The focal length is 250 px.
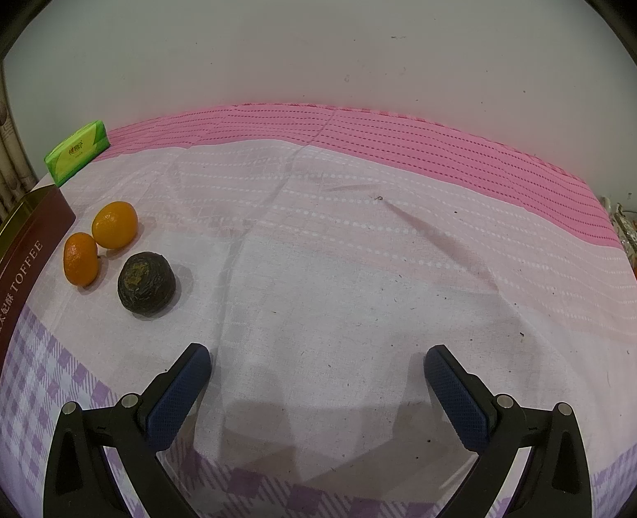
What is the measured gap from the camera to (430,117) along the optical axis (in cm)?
29.0

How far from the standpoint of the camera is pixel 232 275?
125 mm

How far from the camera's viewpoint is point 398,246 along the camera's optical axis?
14.6cm

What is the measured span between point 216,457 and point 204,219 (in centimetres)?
14.9

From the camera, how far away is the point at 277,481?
0.07 m

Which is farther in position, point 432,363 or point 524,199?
point 524,199

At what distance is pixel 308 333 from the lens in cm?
11.4

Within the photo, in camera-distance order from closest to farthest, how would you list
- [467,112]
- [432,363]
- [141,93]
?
[432,363] < [467,112] < [141,93]

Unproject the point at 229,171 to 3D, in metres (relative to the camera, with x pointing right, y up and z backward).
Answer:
(-0.078, 0.078, -0.206)

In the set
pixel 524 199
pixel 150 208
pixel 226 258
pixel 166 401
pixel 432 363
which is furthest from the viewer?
pixel 524 199

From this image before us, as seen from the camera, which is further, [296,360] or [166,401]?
[296,360]

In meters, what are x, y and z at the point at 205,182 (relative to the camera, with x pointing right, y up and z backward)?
(-0.097, 0.067, -0.197)

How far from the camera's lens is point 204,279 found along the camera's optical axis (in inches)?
5.29

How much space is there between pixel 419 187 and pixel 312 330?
0.496ft

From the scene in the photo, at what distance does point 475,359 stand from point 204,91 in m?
0.48

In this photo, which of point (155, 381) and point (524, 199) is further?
point (524, 199)

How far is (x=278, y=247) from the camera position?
0.464ft

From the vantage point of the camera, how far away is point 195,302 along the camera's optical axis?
0.12 metres

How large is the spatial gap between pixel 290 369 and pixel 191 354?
43 mm

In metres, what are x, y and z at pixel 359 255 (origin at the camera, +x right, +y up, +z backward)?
(0.023, 0.002, -0.142)

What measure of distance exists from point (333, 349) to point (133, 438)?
89 mm

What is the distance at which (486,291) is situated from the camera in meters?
0.12

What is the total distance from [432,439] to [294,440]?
6.0cm
